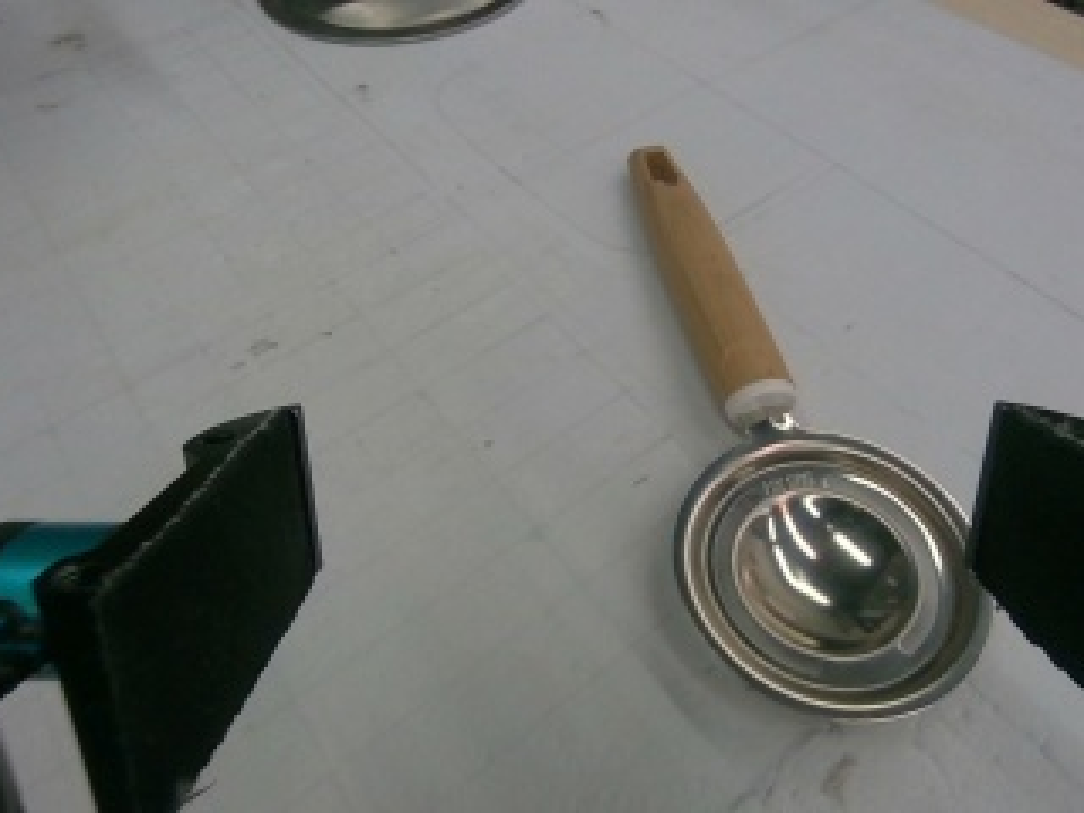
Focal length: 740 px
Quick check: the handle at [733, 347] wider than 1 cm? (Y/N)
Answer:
Y
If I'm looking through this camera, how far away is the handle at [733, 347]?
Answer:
20.5 cm
